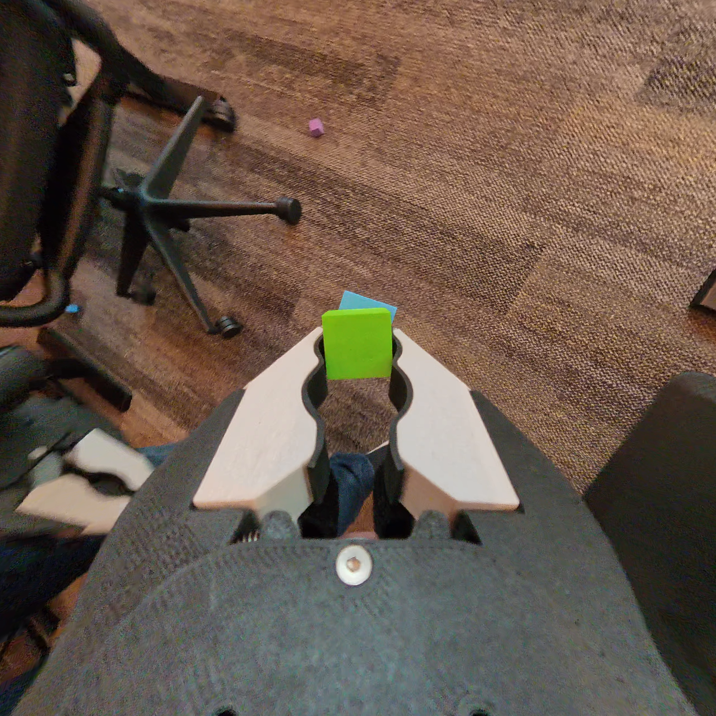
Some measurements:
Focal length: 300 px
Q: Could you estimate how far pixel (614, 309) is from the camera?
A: 0.622m, roughly.
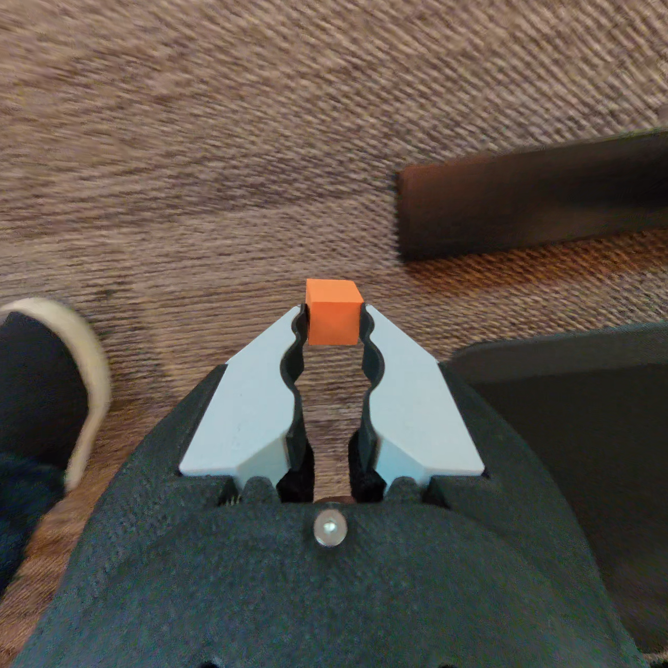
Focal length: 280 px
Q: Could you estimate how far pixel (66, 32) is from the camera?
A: 0.213m, roughly.
